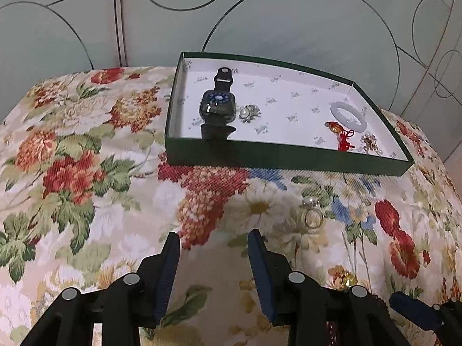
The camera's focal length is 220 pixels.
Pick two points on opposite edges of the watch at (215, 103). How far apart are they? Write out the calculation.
Actual span ≈ 4.1 cm
Opposite edges: (200, 103), (235, 103)
Apparent span = 235 - 200 = 35 px
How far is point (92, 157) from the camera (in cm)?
19.6
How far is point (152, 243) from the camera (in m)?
0.15
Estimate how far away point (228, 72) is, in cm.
30.8
